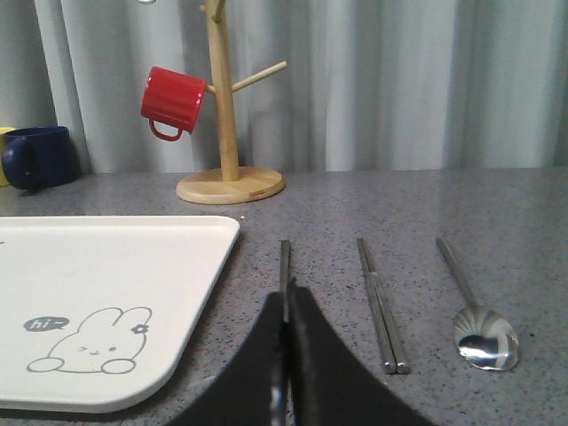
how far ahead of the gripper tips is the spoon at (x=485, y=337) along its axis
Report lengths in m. 0.135 m
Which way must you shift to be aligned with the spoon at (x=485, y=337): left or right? Right
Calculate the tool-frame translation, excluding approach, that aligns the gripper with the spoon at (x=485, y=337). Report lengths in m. Right by 0.126 m, down by 0.107 m
